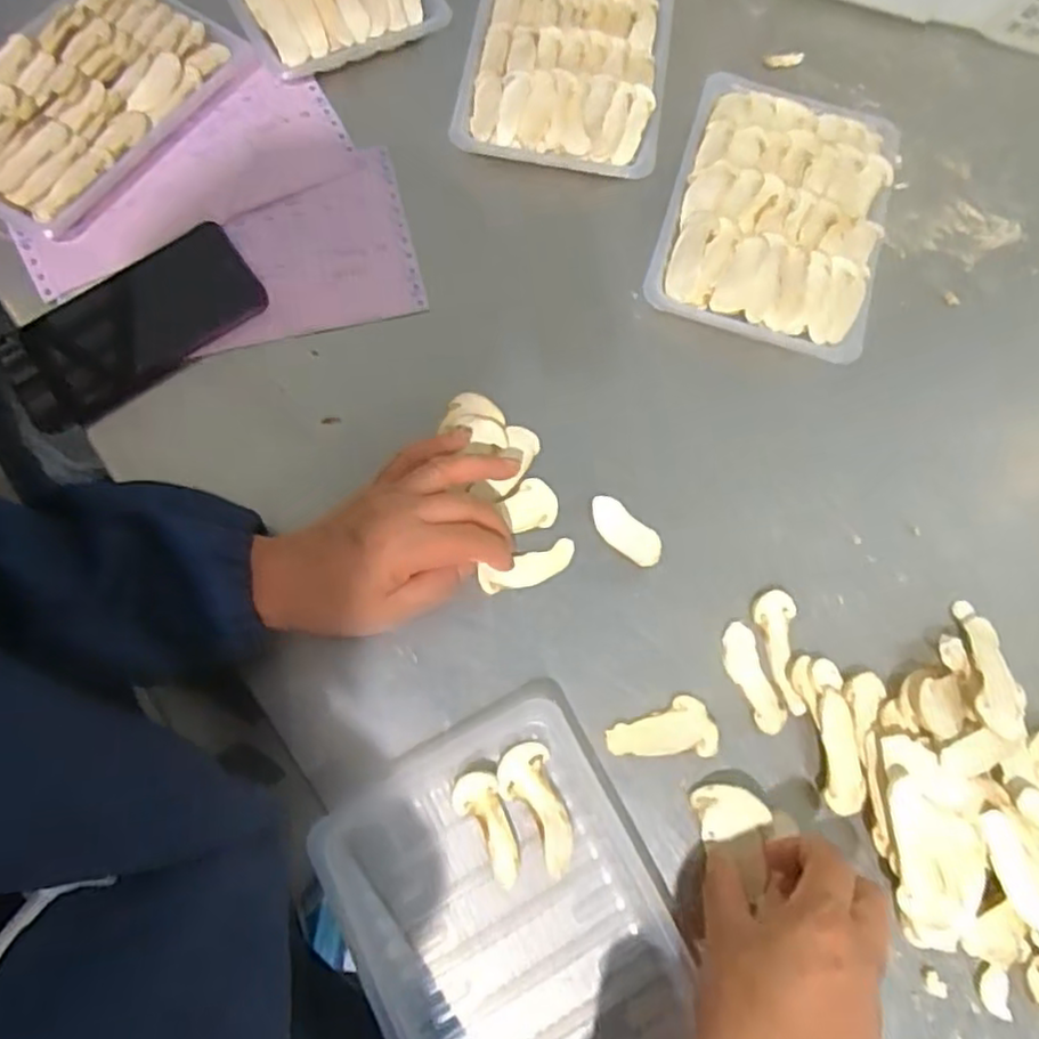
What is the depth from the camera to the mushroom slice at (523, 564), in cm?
45.6
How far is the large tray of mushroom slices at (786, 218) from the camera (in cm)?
53.4
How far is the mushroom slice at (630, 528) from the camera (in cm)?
46.5
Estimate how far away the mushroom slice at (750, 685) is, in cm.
44.4
